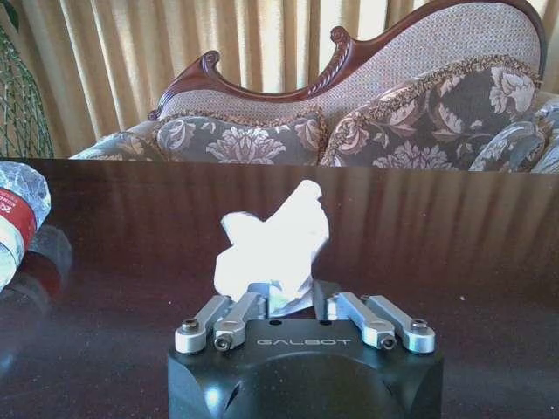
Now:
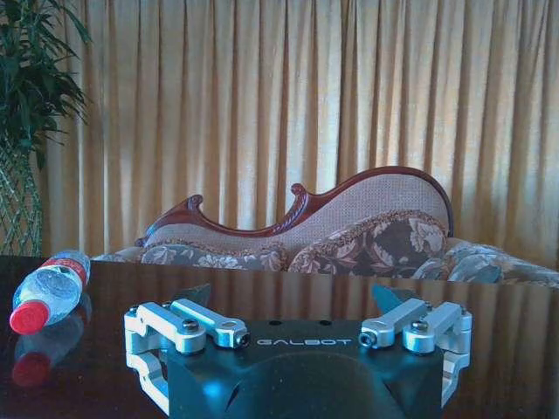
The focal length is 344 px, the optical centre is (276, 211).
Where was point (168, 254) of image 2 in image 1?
[186, 129]
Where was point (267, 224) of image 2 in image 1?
[299, 86]
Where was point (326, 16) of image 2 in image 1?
out of view
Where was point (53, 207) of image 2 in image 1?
[52, 78]
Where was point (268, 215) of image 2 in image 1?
[300, 74]
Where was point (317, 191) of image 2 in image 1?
[360, 37]
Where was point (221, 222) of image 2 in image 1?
[244, 85]
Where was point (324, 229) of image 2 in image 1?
[373, 87]
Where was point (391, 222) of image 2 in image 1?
[466, 74]
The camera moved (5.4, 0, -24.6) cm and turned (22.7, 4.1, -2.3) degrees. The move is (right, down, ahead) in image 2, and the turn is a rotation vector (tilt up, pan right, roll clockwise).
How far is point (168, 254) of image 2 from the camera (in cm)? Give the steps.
In image 1: (186, 129)
Lens distortion: small
With the camera's turn undone = (186, 129) rotated by (-22.7, -4.1, 2.3) degrees = (161, 263)
Shift in y = 263 - 254 = 9 px, too small to triangulate
Depth ≈ 162.8 cm
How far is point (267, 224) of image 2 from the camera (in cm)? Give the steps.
In image 1: (299, 86)
Lens distortion: small
With the camera's turn undone = (299, 86) rotated by (-22.7, -4.1, 2.3) degrees = (275, 228)
Shift in x = 275 - 267 = 8 px, too small to triangulate
Depth ≈ 240.0 cm
